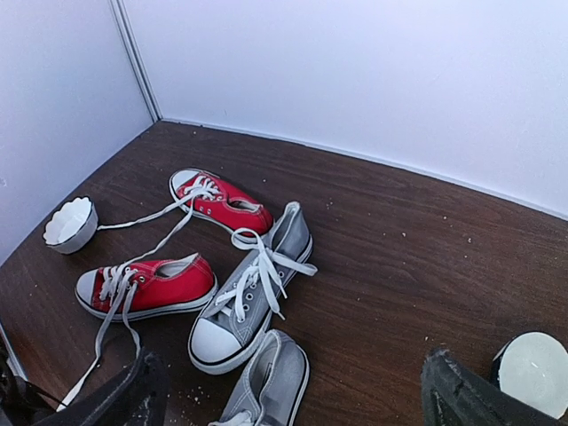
If you push the grey shoe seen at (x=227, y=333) sideways from its left side, as seen from the camera, does it move toward the gripper or away from the gripper?
[a] toward the gripper
[b] away from the gripper
a
If you push the red sneaker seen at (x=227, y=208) sideways from its right side, as seen from the camera, does it move away from the gripper or toward the gripper?
[a] away from the gripper
[b] toward the gripper
a
When laying out callouts, which side of the red sneaker, left or right, is nearer the gripper?
[a] left
[b] right
b
Suppose the grey shoe was the goal and the gripper had been traveling to the left as the camera sees it. Has it stopped short or overshot?
[a] stopped short
[b] overshot
a
